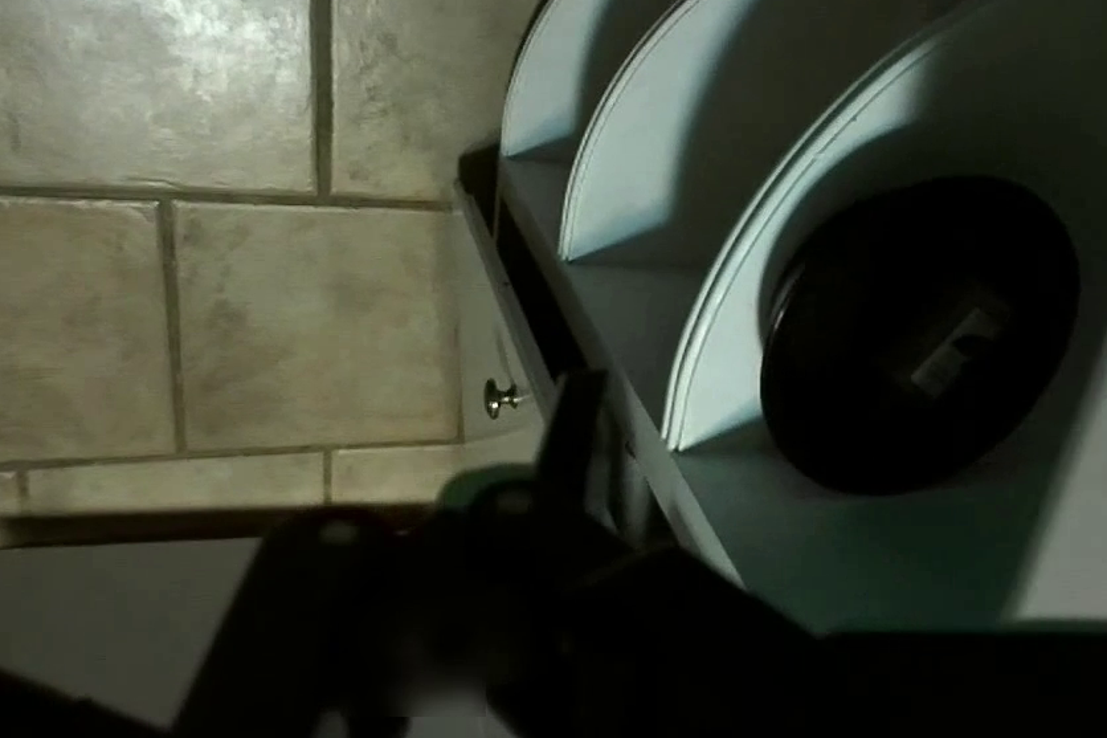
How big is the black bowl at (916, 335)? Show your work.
Actual size ≈ 17.2 cm
Opposite edges: (901, 494), (937, 179)
Size in pixels = √((937 - 901)² + (494 - 179)²) = 317 px
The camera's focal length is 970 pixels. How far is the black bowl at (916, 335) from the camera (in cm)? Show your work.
Depth = focal length × actual size / size in pixels = 970 × 17.2 / 317 = 52.6 cm
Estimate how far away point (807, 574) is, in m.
0.46
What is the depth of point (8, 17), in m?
0.85
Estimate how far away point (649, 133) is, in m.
0.73
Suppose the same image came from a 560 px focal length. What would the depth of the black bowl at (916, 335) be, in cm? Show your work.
Depth = focal length × actual size / size in pixels = 560 × 17.2 / 317 = 30.4 cm
